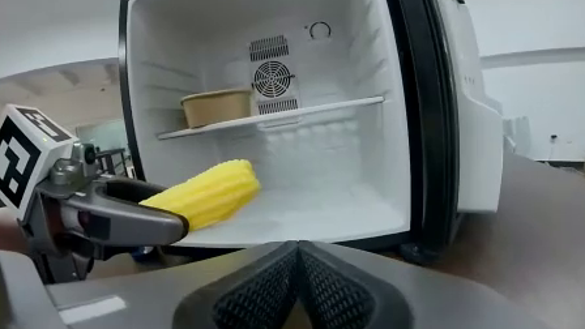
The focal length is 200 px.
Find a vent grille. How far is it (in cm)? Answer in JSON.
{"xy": [268, 47], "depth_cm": 43.6}
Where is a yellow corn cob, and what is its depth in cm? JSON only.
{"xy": [216, 193], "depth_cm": 16.3}
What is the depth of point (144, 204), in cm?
15.4
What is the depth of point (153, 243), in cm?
12.7
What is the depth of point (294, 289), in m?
0.099
